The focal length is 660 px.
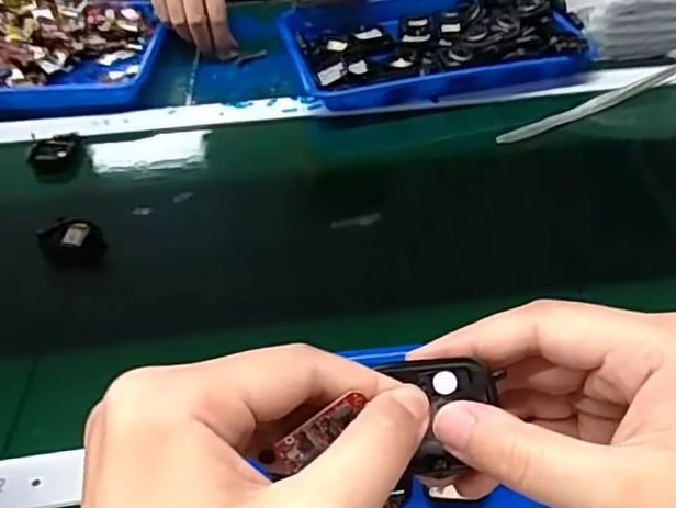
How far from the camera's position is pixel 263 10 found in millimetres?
991

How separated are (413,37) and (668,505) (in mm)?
770

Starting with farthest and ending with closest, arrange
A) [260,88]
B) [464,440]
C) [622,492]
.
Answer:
[260,88], [464,440], [622,492]

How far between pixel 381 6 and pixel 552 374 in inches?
30.88

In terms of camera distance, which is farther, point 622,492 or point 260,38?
point 260,38

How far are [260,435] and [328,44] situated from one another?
74.0 cm

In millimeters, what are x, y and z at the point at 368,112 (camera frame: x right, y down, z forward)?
(40, -144, 747)

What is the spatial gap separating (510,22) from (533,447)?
72.0 cm

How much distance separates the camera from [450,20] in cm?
90.7

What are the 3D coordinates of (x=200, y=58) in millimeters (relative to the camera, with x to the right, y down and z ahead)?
(-151, -222, 889)

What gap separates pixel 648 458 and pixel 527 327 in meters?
0.051

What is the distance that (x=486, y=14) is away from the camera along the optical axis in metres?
0.846

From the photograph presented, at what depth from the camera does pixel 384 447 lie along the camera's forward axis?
6.29 inches

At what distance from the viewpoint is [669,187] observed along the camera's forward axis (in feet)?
6.416

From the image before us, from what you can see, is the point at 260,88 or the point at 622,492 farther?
the point at 260,88

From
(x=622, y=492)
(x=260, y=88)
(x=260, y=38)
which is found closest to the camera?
(x=622, y=492)

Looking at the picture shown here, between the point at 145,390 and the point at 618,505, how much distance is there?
0.400 feet

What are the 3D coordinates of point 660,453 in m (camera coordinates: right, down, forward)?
(0.087, 0.054, 0.161)

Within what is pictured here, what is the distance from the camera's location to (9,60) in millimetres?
856

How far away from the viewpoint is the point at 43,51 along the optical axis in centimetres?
87.9

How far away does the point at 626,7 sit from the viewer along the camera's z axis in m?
0.768

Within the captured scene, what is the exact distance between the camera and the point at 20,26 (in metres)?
0.898

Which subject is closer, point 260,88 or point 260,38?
point 260,88
